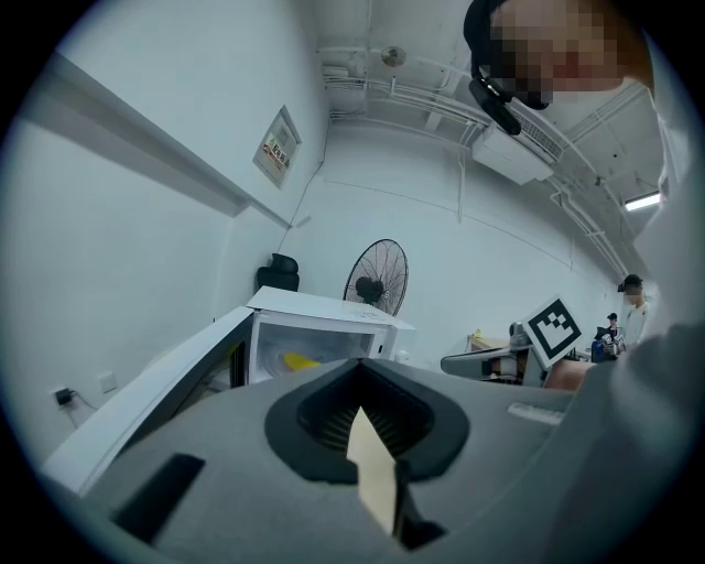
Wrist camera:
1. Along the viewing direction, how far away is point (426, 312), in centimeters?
171.6 centimeters
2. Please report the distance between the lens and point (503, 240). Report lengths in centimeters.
168.0 centimeters
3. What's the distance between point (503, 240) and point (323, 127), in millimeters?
2585 millimeters
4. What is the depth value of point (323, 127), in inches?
58.5 inches
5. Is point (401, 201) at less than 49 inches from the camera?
No
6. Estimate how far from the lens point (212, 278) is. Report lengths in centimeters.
92.3 centimeters
